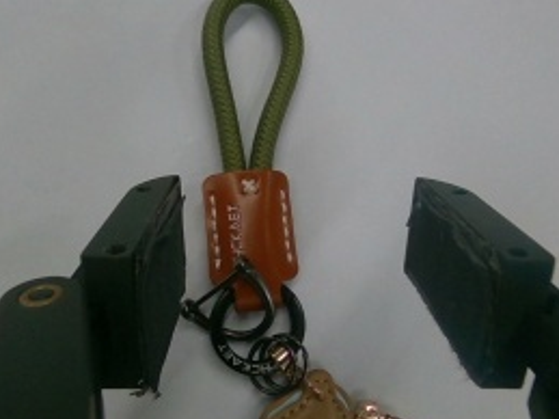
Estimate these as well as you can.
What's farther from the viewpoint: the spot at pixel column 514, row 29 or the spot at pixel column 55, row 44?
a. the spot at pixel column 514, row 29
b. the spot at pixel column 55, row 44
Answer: a
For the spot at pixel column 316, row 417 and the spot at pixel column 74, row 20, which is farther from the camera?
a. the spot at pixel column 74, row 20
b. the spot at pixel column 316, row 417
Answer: a
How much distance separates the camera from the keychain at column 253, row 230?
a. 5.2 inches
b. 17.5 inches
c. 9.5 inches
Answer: a
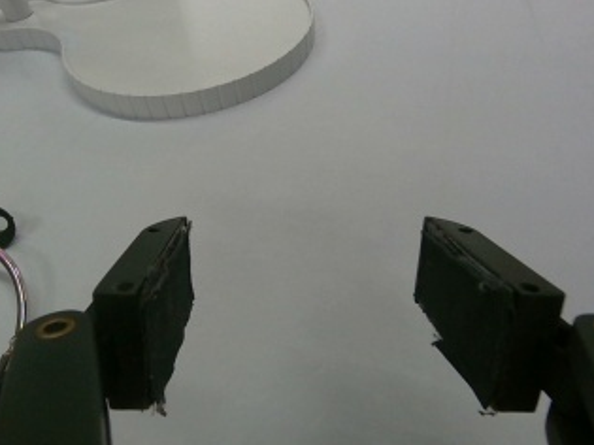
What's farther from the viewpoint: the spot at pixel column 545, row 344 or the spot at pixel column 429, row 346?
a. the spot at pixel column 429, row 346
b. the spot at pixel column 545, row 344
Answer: a
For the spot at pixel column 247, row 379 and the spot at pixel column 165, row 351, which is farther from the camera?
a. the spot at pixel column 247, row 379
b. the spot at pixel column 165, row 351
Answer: a
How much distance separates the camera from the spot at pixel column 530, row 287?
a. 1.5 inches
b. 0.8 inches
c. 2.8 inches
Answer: c
